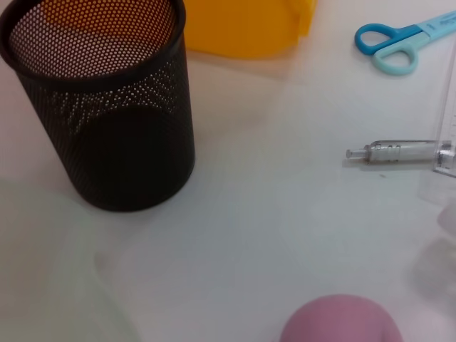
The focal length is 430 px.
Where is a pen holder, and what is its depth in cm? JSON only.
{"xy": [98, 65], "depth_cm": 22.3}
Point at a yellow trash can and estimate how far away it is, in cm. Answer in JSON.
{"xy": [236, 28], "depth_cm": 30.3}
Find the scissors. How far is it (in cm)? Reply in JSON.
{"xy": [407, 39], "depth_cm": 33.0}
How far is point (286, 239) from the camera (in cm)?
24.3
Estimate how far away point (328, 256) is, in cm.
23.7
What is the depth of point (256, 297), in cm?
22.4
